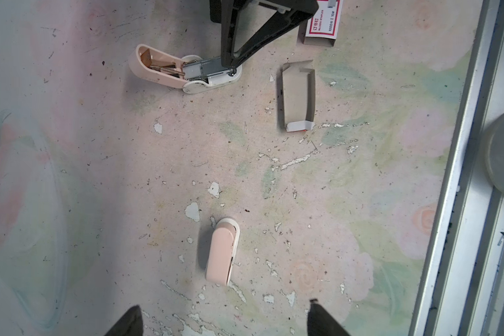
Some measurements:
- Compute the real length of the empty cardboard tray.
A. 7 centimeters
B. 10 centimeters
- A
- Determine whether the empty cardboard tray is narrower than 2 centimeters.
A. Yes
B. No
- B
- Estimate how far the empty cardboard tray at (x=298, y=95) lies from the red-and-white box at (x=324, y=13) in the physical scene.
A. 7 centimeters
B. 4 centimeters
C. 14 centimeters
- A
